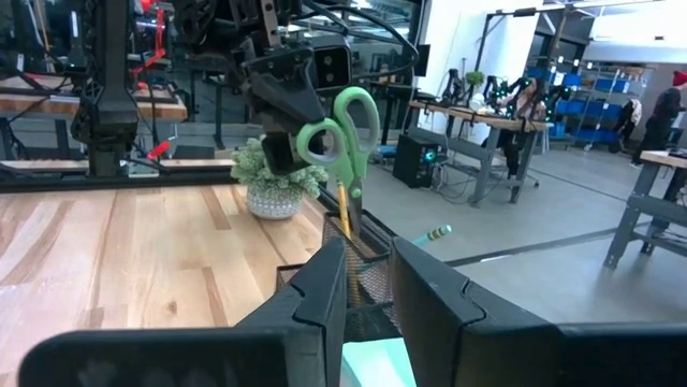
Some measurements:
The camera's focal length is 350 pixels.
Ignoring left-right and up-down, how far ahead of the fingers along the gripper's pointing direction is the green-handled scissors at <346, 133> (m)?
0.188 m.
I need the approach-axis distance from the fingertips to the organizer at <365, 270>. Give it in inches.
7.4 in.
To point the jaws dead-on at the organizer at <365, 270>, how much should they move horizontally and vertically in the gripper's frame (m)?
0.011 m to the right and 0.132 m down.
